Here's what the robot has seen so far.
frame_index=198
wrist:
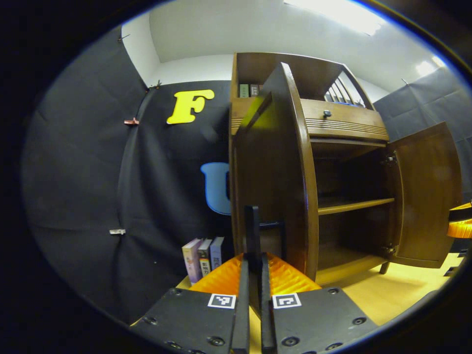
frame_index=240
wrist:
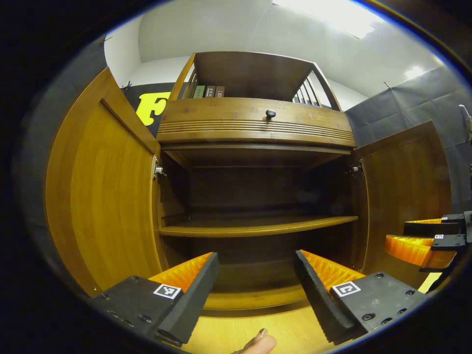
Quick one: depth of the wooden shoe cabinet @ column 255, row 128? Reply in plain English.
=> From where the picture was taken, the wooden shoe cabinet @ column 255, row 128 is about 37.4 cm away.
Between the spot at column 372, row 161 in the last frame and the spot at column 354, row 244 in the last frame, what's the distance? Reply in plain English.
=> Straight-line distance, the spot at column 372, row 161 in the last frame to the spot at column 354, row 244 in the last frame: 29.8 cm.
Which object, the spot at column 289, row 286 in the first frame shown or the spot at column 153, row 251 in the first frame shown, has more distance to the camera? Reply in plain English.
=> Seen from the camera, of the spot at column 289, row 286 in the first frame shown and the spot at column 153, row 251 in the first frame shown the further one is the spot at column 153, row 251 in the first frame shown.
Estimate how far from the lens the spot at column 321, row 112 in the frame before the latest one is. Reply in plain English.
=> The camera depth at the spot at column 321, row 112 in the frame before the latest one is 40.6 cm.
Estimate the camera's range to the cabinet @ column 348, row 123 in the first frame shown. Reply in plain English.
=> As far as I can tell, the cabinet @ column 348, row 123 in the first frame shown is 38.8 cm from the camera.
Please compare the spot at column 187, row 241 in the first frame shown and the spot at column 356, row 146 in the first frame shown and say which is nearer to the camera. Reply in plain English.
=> Of the spot at column 356, row 146 in the first frame shown and the spot at column 187, row 241 in the first frame shown, the one nearer the lens is the spot at column 356, row 146 in the first frame shown.
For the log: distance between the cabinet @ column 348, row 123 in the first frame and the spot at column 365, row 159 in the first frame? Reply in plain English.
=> The distance from the cabinet @ column 348, row 123 in the first frame to the spot at column 365, row 159 in the first frame is 26.2 cm.
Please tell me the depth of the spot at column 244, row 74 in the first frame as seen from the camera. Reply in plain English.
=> The camera is separated from the spot at column 244, row 74 in the first frame by 70.7 cm.
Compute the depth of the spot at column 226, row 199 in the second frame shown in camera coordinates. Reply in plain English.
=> Measured from the camera, the spot at column 226, row 199 in the second frame shown is 69.0 cm away.
